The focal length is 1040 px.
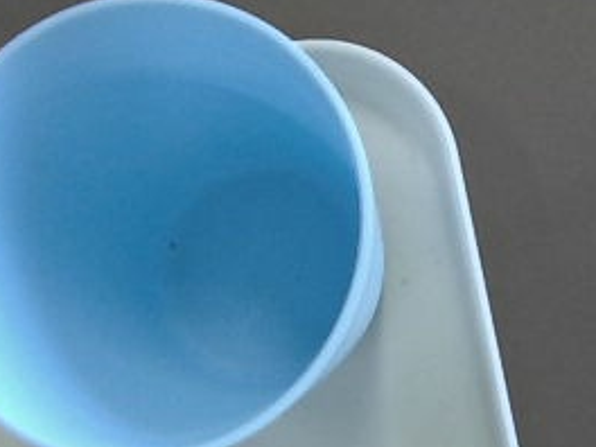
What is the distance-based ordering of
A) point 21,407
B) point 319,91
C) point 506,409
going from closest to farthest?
1. point 21,407
2. point 319,91
3. point 506,409

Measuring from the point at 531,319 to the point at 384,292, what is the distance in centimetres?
3.5

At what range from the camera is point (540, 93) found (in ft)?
0.804

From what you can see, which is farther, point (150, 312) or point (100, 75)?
point (150, 312)

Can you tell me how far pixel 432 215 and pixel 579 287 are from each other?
0.038 meters

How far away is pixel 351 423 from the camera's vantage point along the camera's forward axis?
244 mm

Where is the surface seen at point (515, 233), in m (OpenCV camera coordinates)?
(0.051, 0.002, 0.242)

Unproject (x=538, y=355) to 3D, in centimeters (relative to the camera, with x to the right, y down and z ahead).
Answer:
(5.5, 3.0, 23.7)

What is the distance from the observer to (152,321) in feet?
0.812

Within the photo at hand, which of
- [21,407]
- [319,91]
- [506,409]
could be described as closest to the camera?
[21,407]

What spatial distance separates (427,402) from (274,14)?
103mm

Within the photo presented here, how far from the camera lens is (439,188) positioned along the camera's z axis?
0.244m

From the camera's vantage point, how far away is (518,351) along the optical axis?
23.8 centimetres

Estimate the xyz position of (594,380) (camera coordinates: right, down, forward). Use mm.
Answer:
(67, 36, 234)

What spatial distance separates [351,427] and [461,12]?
0.103 meters

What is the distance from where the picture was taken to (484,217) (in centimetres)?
24.4

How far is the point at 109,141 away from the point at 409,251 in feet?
0.244

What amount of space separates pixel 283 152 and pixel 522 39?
0.064 metres

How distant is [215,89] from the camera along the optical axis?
21.2 cm

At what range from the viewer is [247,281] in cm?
25.0

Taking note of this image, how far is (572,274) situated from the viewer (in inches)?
9.36

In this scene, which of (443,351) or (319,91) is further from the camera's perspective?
(443,351)
